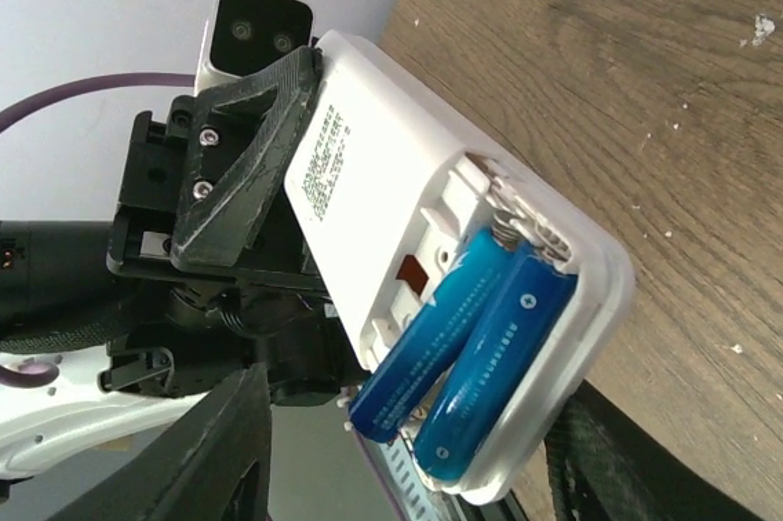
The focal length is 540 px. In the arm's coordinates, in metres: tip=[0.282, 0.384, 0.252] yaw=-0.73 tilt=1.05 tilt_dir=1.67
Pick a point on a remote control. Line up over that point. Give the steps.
Remote control: pixel (381, 179)
Where the gripper would land: (428, 402)
Offset right in the picture ≈ -0.015 m
Offset up in the picture ≈ 0.043 m
Picture right, in the arm's axes = (cos(yaw), sin(yaw)) = (cos(-0.73), sin(-0.73)) = (0.745, -0.667)
Picture up, in the arm's axes = (-sin(yaw), cos(yaw)) = (0.667, 0.745)
Move = offset right × picture right + offset up × picture up = -0.015 × (0.745, -0.667) + 0.043 × (0.667, 0.745) = (0.018, 0.042) m
New position = tip + move = (0.282, 0.384) + (0.018, 0.042) = (0.300, 0.426) m
Length of the move = √(0.018² + 0.042²) = 0.046 m
Lined up before the move (within 0.02 m)? 0.046 ≥ 0.02, so no
